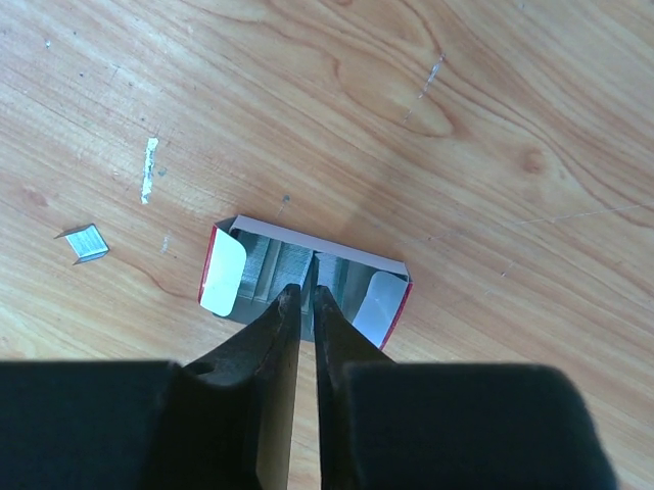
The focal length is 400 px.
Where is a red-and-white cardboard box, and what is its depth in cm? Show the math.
Location: (255, 257)
Opposite edges: (207, 259), (398, 315)
Span in the image = √((398 − 207)² + (315 − 259)²) = 199 px
Real span ≈ 7.3 cm
Distance = focal length × real span ÷ span in the image = 400 × 7.3 ÷ 199 = 14.7 cm
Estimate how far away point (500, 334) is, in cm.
17.3
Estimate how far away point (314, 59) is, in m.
0.125
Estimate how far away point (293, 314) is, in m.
0.128
